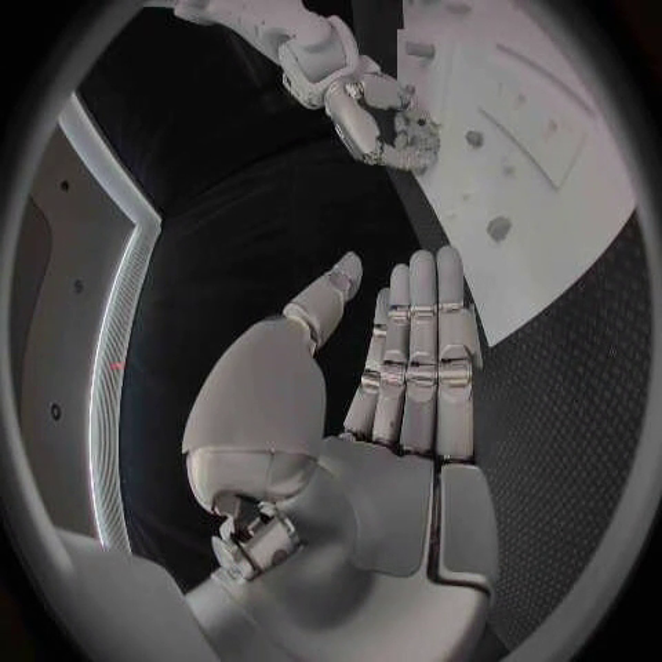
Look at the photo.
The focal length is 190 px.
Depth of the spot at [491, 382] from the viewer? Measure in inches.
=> 7.9 in from the camera.
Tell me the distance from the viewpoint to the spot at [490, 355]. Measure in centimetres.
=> Estimated at 20.0 cm.
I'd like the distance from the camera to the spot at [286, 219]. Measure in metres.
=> Its depth is about 0.991 m.
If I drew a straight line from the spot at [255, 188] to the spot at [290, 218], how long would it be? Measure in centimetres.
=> It's about 54.3 cm.
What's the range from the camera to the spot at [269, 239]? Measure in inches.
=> It's about 37.4 in away.
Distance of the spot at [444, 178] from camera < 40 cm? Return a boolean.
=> True
